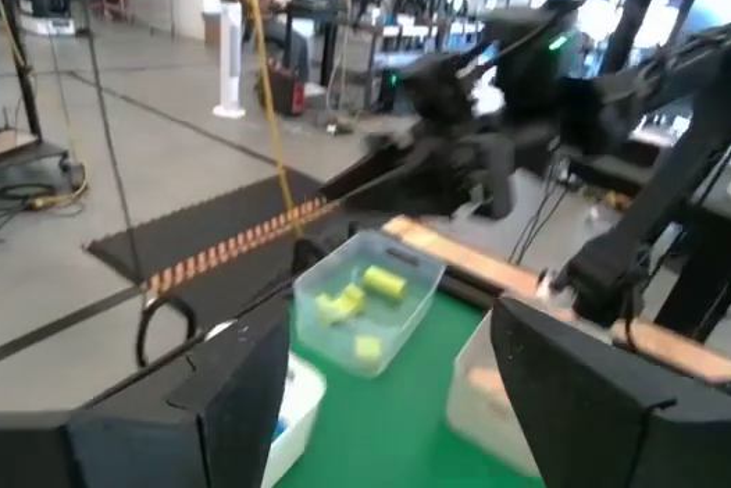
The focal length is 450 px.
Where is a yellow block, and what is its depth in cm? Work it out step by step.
Location: (387, 282)
Opposite edges: (365, 274), (403, 291)
Apparent span = sqrt((403 - 365)**2 + (291 - 274)**2) = 42 px
True span ~ 6.0 cm
Distance from the camera = focal length * true span / apparent span = 450 * 6.0 / 42 = 64.3 cm
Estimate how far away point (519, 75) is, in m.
0.333
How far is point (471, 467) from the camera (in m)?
0.450
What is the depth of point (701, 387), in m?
0.062
